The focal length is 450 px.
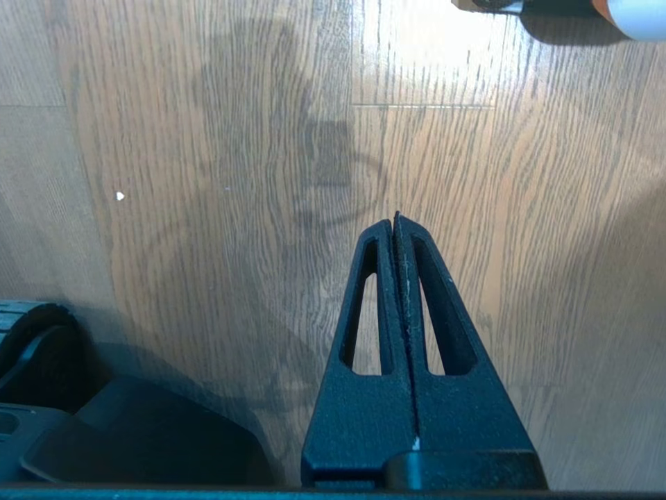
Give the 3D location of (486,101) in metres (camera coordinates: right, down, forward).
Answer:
(0.134, -0.131, 0.382)

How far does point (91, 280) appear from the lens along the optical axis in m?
0.476

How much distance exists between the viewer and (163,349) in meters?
0.508

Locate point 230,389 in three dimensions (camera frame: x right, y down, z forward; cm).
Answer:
(-12.0, 16.2, 52.7)

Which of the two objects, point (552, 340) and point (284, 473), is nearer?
point (552, 340)

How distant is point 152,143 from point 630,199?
0.450m

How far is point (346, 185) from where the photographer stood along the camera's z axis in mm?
420

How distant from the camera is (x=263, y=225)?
17.32 inches

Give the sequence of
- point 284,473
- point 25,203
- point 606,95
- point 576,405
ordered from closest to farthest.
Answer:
point 606,95 < point 25,203 < point 576,405 < point 284,473

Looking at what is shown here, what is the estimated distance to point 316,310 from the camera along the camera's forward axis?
478 millimetres

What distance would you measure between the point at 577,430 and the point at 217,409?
434 millimetres

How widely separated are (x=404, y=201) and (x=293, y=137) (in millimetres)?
119

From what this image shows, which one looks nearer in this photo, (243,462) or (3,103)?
(3,103)

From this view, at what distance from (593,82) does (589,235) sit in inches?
5.65

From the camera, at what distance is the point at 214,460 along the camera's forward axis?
435 mm

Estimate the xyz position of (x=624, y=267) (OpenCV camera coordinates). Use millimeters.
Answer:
(294, 17, 433)

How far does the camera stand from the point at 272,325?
48.7 cm

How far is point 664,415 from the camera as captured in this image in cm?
50.4

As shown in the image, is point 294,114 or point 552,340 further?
point 552,340

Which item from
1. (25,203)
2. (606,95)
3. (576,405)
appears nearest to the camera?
(606,95)

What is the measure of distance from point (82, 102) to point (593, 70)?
1.457ft

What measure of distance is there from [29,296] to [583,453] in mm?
667

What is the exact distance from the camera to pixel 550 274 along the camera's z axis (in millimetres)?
444
